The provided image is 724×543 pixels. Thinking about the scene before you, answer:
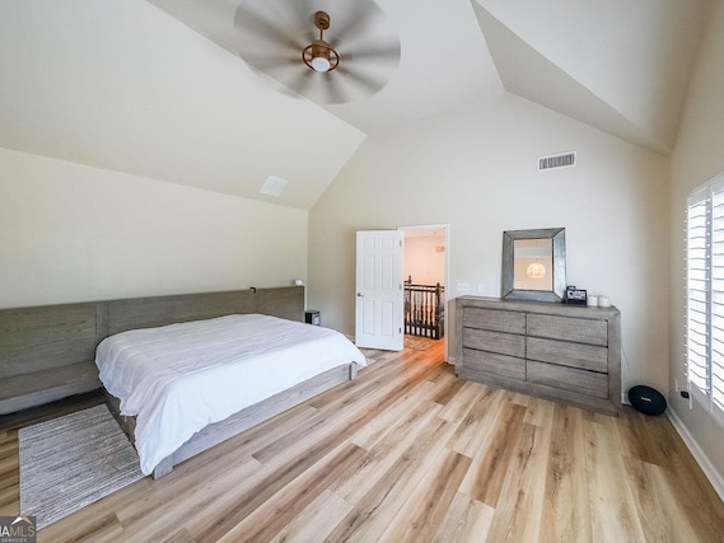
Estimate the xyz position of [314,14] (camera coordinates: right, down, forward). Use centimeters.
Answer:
(-30, -162, 181)

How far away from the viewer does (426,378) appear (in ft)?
12.3

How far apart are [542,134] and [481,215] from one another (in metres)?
1.17

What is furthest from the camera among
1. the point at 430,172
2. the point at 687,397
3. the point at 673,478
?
the point at 430,172

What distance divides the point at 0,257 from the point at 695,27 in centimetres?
637

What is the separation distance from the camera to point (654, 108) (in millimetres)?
2477

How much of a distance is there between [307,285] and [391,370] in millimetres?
2913

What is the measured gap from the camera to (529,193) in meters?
3.65

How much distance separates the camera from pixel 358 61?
2086mm

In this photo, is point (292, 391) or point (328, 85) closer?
point (328, 85)

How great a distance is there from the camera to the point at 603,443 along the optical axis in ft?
7.85

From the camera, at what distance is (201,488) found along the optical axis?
1.91 meters

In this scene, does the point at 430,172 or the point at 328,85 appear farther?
the point at 430,172

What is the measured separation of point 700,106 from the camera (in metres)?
2.15

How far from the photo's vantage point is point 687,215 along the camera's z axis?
233 centimetres

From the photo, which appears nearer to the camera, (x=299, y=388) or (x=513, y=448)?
(x=513, y=448)

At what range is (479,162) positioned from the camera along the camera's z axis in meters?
4.00

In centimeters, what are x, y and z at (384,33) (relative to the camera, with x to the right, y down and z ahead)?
(15, -153, 184)

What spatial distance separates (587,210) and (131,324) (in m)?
5.72

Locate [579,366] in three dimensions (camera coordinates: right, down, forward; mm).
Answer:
(2265, 992, 2980)

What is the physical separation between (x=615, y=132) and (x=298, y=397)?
4339 millimetres

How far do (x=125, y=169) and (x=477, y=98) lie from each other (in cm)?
470

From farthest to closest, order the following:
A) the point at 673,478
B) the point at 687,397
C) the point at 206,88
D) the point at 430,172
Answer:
the point at 430,172, the point at 206,88, the point at 687,397, the point at 673,478
